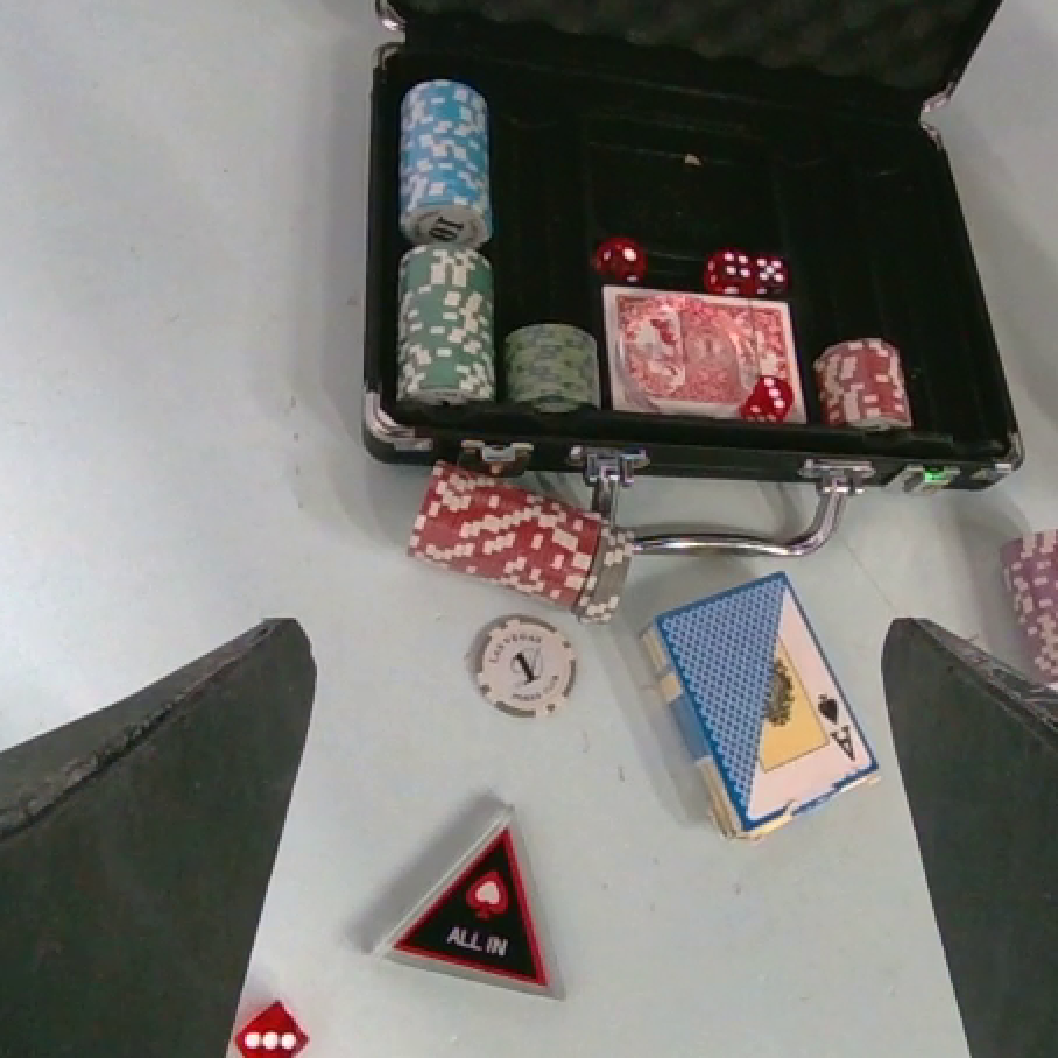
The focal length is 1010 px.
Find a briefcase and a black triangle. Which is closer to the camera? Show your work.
Briefcase: pixel (709, 96), depth ≈ 49.2 cm
Black triangle: pixel (476, 937), depth ≈ 35.1 cm
Depths: 35.1 < 49.2
Closer to the camera: black triangle
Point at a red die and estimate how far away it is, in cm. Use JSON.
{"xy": [621, 255], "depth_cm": 45.6}
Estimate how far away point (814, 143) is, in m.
0.52
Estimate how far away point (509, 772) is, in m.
0.38
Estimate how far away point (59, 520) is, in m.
0.38
